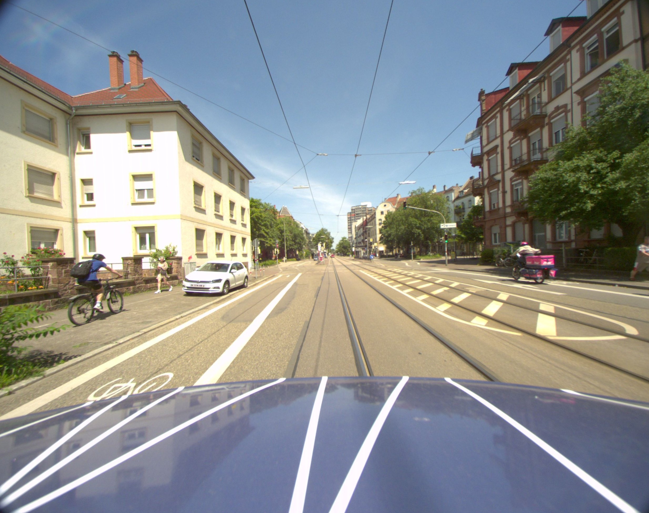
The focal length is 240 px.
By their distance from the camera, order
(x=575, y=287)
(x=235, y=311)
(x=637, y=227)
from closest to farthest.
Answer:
1. (x=235, y=311)
2. (x=575, y=287)
3. (x=637, y=227)

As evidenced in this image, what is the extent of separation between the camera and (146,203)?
13.6 m

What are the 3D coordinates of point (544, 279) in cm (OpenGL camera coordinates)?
(820, -85, -891)

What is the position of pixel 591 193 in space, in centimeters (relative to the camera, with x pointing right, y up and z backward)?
(1086, 255, -973)

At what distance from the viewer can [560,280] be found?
28.8 ft

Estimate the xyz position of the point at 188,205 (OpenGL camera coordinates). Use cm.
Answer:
(-828, 308, -1458)

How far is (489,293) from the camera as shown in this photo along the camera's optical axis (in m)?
8.21

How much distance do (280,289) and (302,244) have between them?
201ft

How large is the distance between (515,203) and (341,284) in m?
20.7

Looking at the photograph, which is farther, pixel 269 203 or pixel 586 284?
pixel 269 203

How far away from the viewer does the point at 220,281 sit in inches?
395

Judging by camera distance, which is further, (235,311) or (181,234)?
(181,234)

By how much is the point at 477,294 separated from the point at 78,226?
20.4 metres

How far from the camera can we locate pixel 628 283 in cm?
851

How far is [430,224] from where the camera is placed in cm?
4176

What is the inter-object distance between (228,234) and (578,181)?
69.8 feet

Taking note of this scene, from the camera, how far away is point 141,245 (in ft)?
46.7

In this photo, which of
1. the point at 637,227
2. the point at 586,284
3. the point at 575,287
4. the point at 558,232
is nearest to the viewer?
the point at 575,287

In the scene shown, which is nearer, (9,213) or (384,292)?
(384,292)

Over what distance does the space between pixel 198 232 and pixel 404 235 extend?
39.2 meters

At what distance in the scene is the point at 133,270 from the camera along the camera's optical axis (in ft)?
33.9

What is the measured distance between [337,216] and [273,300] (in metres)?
16.8

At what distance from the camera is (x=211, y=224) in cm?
1729
